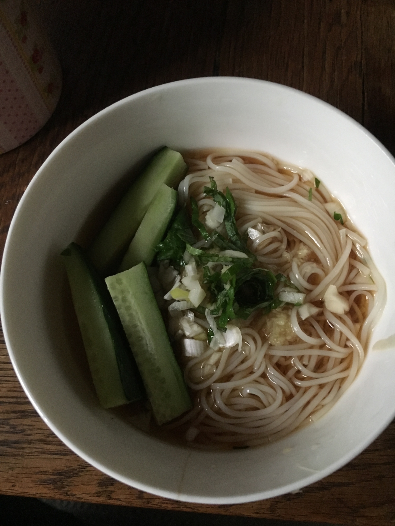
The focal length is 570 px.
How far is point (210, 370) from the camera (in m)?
0.243
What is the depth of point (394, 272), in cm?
23.4
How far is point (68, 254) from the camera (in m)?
0.230
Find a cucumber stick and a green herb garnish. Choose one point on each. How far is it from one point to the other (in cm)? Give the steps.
Cucumber stick: pixel (101, 333), depth ≈ 22.4 cm
Green herb garnish: pixel (231, 272), depth ≈ 23.1 cm
Gap across the image ≈ 5.7 cm
Depth gap = 23.1 − 22.4 = 0.7 cm
Total distance = √(gap across the image² + depth gap²) = √(5.7² + 0.7²) = 5.7 cm
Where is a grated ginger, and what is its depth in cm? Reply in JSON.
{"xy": [279, 327], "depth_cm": 24.6}
